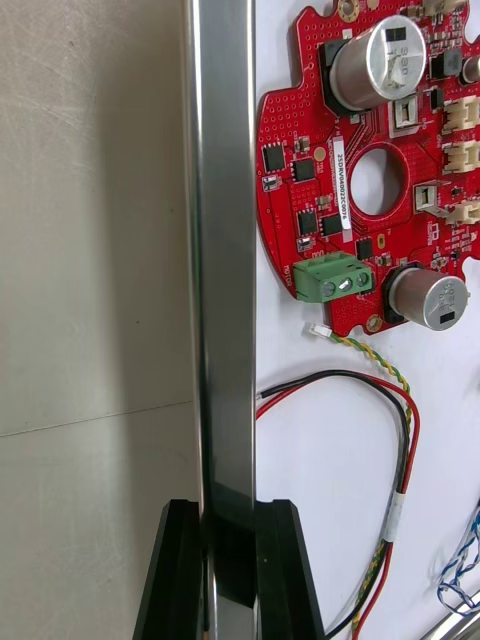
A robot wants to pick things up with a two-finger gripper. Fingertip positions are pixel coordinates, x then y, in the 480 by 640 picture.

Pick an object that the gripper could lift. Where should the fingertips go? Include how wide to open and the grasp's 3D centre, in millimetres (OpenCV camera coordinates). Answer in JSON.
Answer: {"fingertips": [[325, 226], [335, 322]], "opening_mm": 35, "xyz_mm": [35, -15, 140]}

